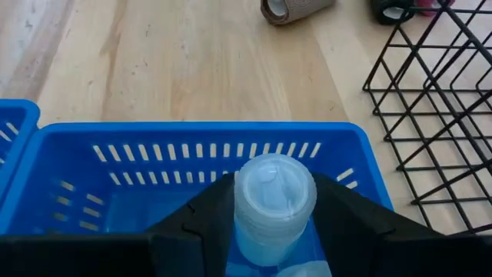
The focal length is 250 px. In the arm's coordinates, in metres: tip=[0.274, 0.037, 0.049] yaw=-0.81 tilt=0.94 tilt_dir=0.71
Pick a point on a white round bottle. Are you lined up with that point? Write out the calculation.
White round bottle: pixel (274, 197)
Where the gripper would land, going straight down: (271, 182)
Offset right in the image ≈ 0.000 m
Offset up in the image ≈ -0.011 m
Image right, in the arm's axes = (cos(yaw), sin(yaw)) = (cos(-0.81), sin(-0.81)) = (0.689, -0.724)
Image up, in the arm's axes = (-sin(yaw), cos(yaw)) = (0.724, 0.689)
Move = offset right × image right + offset up × image up = 0.000 × (0.689, -0.724) + (-0.011) × (0.724, 0.689) = (-0.008, -0.008) m
Goal = tip + move = (0.274, 0.037) + (-0.008, -0.008) = (0.266, 0.029) m
Length of the move = √((-0.008)² + (-0.008)²) = 0.011 m
Lined up (within 0.02 m)? 0.011 < 0.02, so yes
